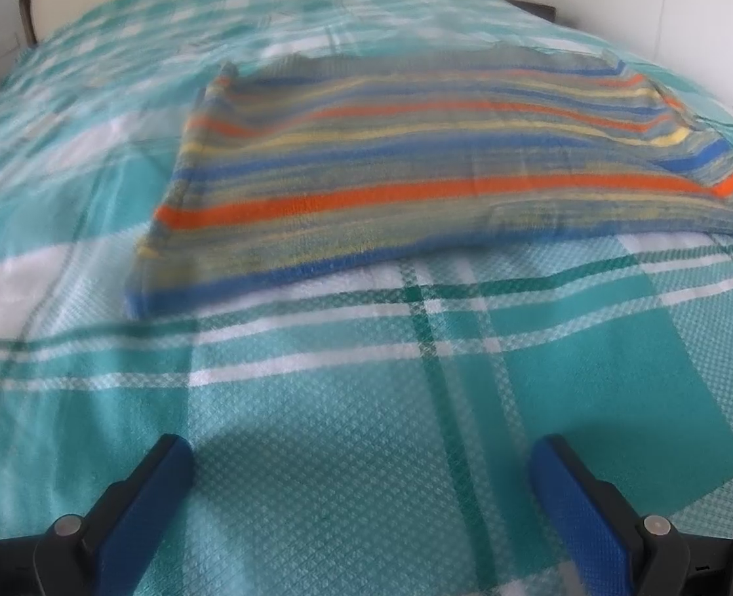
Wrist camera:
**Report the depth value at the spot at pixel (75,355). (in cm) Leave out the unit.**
12.2

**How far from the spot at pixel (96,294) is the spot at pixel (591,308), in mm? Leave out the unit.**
192

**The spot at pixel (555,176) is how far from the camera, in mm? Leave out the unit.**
174

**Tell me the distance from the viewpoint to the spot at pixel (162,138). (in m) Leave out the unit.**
0.237

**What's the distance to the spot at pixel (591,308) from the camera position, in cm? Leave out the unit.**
12.4

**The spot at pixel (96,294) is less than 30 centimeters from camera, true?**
yes

